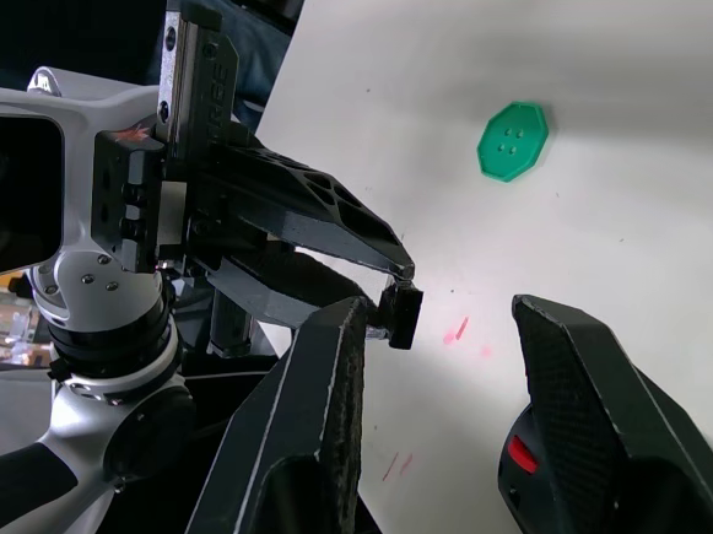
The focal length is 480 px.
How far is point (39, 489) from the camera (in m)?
0.282
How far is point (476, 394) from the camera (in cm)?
25.2
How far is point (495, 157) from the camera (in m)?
0.274
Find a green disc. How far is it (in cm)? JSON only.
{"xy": [517, 131], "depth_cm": 26.5}
